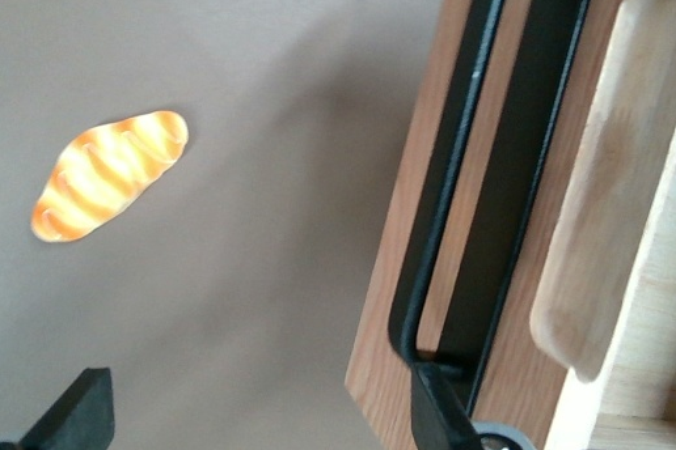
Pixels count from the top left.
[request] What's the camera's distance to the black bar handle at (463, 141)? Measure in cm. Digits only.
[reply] 17.9
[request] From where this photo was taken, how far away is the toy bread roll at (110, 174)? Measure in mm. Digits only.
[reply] 367
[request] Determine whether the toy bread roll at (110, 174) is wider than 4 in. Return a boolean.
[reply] False
